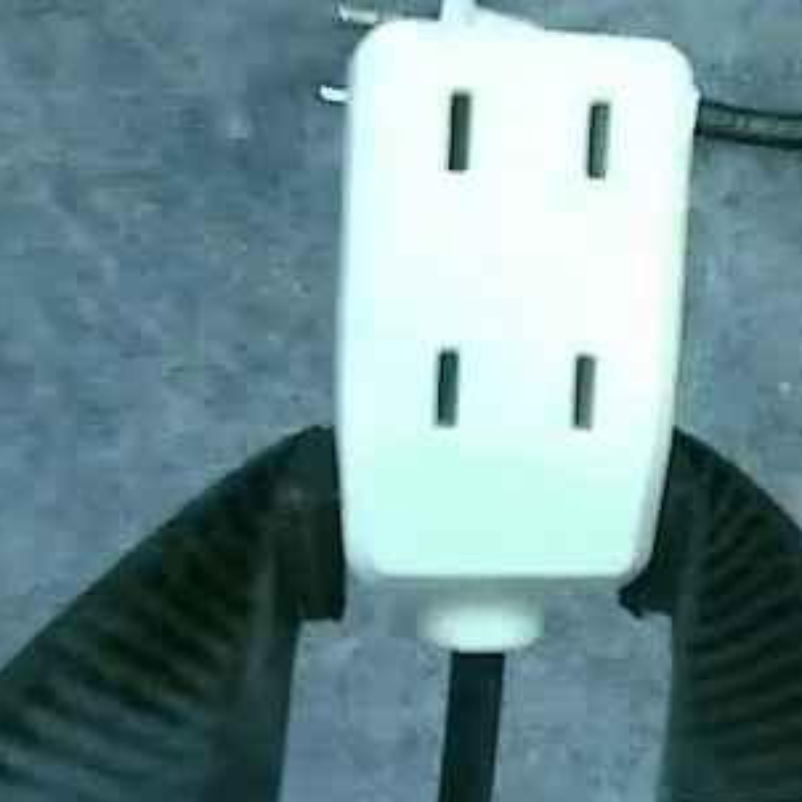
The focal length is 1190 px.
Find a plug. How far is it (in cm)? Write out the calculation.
Location: (516, 216)
Opposite edges: (341, 319), (678, 333)
Apparent size = √((678 - 341)² + (333 - 319)²) = 337 px
Real size ≈ 3.2 cm
Distance = focal length × real size / apparent size = 1190 × 3.2 / 337 = 11.3 cm
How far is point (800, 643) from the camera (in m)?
0.097
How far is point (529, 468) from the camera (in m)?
0.112
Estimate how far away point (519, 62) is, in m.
0.110
